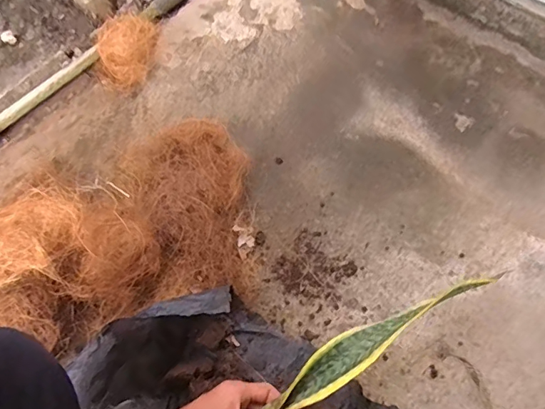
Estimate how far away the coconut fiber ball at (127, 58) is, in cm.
77.4
